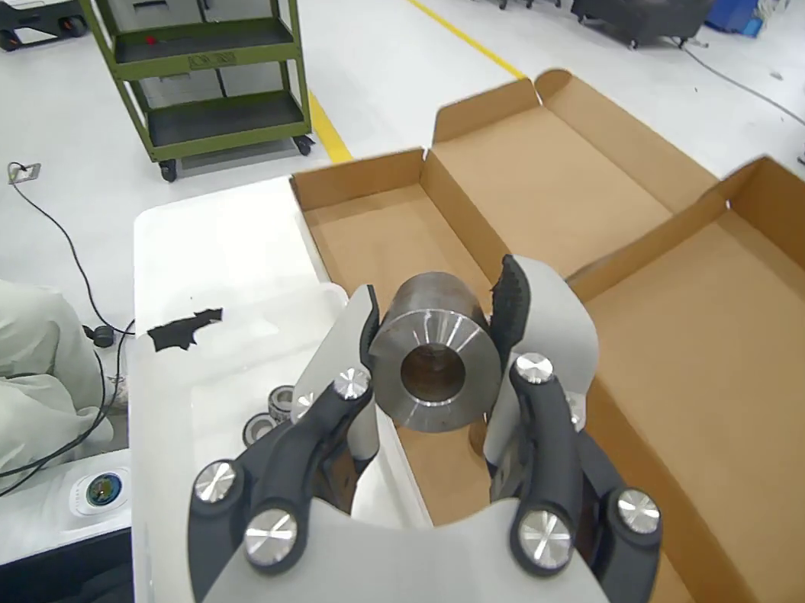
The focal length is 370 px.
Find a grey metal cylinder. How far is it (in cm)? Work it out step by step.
Position in the image: (438, 364)
Edge pixels: (425, 273), (443, 431)
Apparent span = √((443 - 425)² + (431 - 273)²) = 159 px
Physical span ≈ 5.2 cm
Distance = focal length · physical span / apparent span = 370 · 5.2 / 159 = 12.1 cm
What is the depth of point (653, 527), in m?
0.064
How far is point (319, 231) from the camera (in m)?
0.529
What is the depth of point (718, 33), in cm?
302.9
